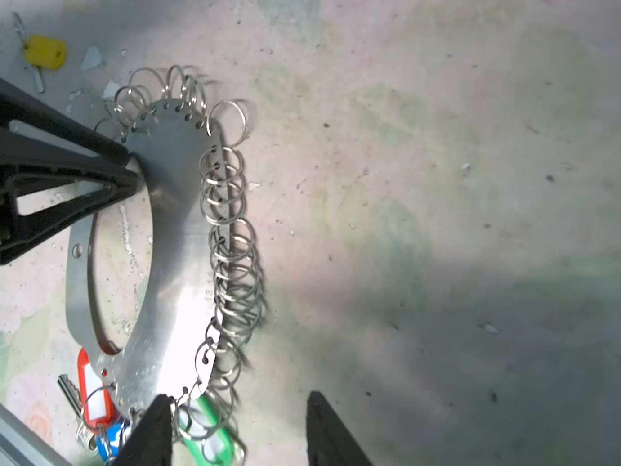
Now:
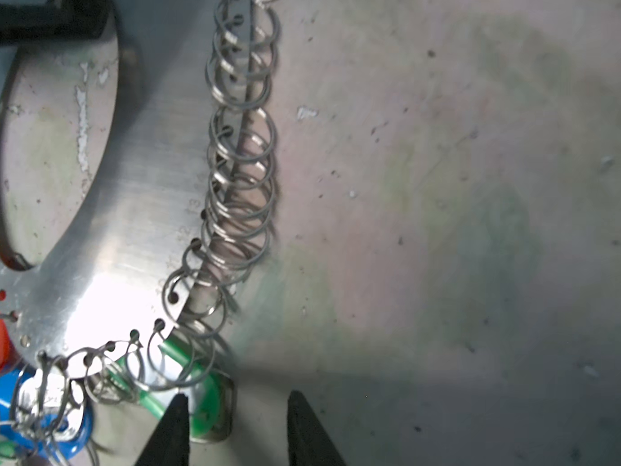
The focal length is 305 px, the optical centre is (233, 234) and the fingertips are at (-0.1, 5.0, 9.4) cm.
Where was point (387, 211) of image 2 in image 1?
[317, 239]
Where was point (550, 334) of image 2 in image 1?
[452, 305]
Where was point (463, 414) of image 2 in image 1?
[399, 377]
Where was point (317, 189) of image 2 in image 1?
[269, 234]
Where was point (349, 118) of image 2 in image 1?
[281, 181]
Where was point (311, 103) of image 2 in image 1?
[255, 178]
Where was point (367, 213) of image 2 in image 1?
[304, 243]
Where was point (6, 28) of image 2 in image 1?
[82, 209]
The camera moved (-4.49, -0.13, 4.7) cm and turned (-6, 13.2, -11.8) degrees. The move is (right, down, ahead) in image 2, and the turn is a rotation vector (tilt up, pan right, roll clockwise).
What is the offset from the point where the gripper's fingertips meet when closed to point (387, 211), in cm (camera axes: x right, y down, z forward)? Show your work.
Same point in image 1: (317, 239)
Lens distortion: small
Corrected for the turn = (317, 239) rotated by (6, -13.2, 11.8) degrees = (246, 217)
Disparity in x = 246 - 387 = -141 px
Pixels from centre = 246 - 233 = 13 px
Depth = (focal length × move right - pixels from centre × move ahead) / disparity = (305 × (-4.49) - 13 × 4.7) / (-141) = (-1369.45 - 61.1) / (-141) = -1430.55 / (-141) = 10.1 cm
Right of the camera = (x - centre x) × depth / focal length = (387 - 233) × 10.1 / 305 = 5.1 cm
Down from the camera = (y - centre y) × depth / focal length = (211 - 234) × 10.1 / 305 = -0.8 cm
From the fingertips = (right, down, depth) - fingertips = (5.1, -0.8, 10.1) - (-0.1, 5.0, 9.4) = (5.2, -5.8, 0.7) cm
Would closing now pinch that exact spot? no
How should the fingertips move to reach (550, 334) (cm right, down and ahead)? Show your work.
Same point in image 1: (452, 305)
Lens distortion: small
Corrected for the turn = (452, 305) rotated by (6, -13.2, 11.8) degrees = (343, 296)
Disparity in x = 343 - 550 = -207 px
Pixels from centre = 343 - 233 = 110 px
Depth = (focal length × move right - pixels from centre × move ahead) / disparity = (305 × (-4.49) - 110 × 4.7) / (-207) = (-1369.45 - 517) / (-207) = -1886.45 / (-207) = 9.1 cm
Right of the camera ≈ 9.5 cm
Down from the camera ≈ 2.8 cm
From the fingertips = (right, down, depth) - fingertips = (9.5, 2.8, 9.1) - (-0.1, 5.0, 9.4) = (9.6, -2.2, -0.3) cm
Would closing now pinch that exact spot? no
